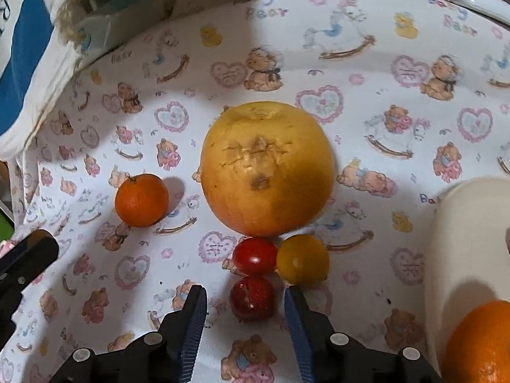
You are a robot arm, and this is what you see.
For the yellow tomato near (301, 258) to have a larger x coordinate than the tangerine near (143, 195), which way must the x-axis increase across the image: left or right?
Right.
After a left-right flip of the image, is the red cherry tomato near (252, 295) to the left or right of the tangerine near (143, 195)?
Left.
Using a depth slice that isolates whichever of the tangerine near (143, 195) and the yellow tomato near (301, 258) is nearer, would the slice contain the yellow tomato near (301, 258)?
Yes.
